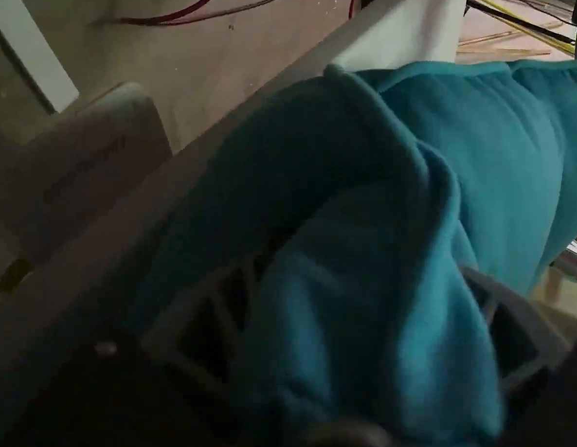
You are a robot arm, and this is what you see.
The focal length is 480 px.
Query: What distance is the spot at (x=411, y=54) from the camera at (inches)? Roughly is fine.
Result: I'd estimate 12 inches.
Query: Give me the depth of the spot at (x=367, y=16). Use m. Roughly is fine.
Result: Roughly 0.25 metres from the viewpoint.
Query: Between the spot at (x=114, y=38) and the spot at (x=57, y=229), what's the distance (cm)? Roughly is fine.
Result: About 91 centimetres, straight-line.
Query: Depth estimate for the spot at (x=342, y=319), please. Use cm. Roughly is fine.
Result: Approximately 9 centimetres.
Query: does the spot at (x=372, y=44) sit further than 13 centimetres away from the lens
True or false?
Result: true
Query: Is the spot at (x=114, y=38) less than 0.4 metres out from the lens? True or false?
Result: false
